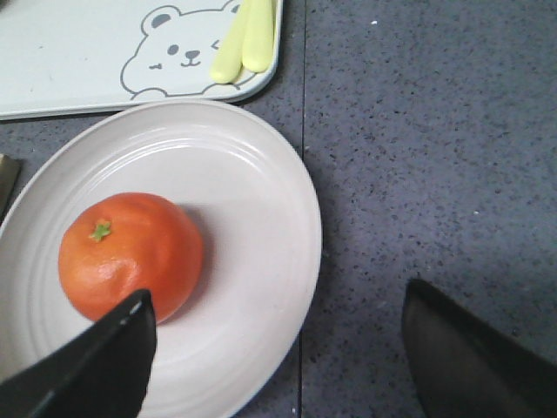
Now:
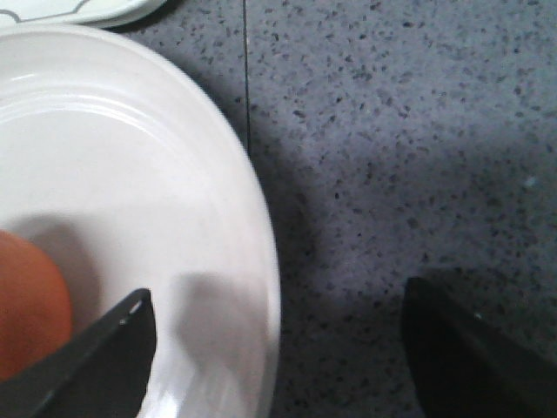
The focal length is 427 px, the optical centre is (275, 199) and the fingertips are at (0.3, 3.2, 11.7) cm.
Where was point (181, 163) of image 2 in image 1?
[264, 178]
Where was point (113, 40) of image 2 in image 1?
[237, 110]
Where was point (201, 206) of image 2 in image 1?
[275, 202]
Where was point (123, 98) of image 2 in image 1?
[233, 142]
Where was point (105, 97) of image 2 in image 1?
[222, 140]
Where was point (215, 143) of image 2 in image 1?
[289, 165]
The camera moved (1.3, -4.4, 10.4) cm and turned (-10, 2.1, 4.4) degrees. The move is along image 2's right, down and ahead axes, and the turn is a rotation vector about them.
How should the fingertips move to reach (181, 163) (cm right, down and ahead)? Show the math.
Same point in image 1: (264, 178)
Lens distortion: small
Without the rotation = (264, 178) rotated by (10, -2.1, -4.4) degrees = (243, 103)
Parallax in x = 243 - 181 = 62 px
Pixels from centre = 243 - 275 = -32 px
Depth = (focal length * move right - pixels from centre * move ahead) / parallax = (427 * 1.3 - (-32) * 10.4) / 62 = (555.1 - (-332.8)) / 62 = 887.9 / 62 = 14.3 cm
Right of the camera = (x - centre x) * depth / focal length = (181 - 275) * 14.3 / 427 = -3.1 cm
Down from the camera = (y - centre y) * depth / focal length = (163 - 199) * 14.3 / 427 = -1.2 cm
Offset = (right, down, depth) - fingertips = (-3.1, -1.2, 14.3) - (0.3, 3.2, 11.7) = (-3.4, -4.4, 2.6) cm
Would closing now pinch that exact spot? no
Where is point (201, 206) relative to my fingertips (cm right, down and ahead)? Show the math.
Same point in image 1: (275, 202)
Lens distortion: small
Without the rotation = (275, 202) rotated by (10, -2.1, -4.4) degrees = (257, 127)
Parallax in y = 127 - 206 = -79 px
Pixels from centre = 127 - 199 = -72 px
Depth = (focal length * move down - pixels from centre * move ahead) / parallax = (427 * (-4.4) - (-72) * 10.4) / (-79) = (-1878.8 - (-748.8)) / (-79) = -1130 / (-79) = 14.3 cm
Right of the camera = (x - centre x) * depth / focal length = (201 - 275) * 14.3 / 427 = -2.5 cm
Down from the camera = (y - centre y) * depth / focal length = (206 - 199) * 14.3 / 427 = 0.2 cm
Offset = (right, down, depth) - fingertips = (-2.5, 0.2, 14.3) - (0.3, 3.2, 11.7) = (-2.8, -3.0, 2.6) cm
Would closing now pinch that exact spot? no
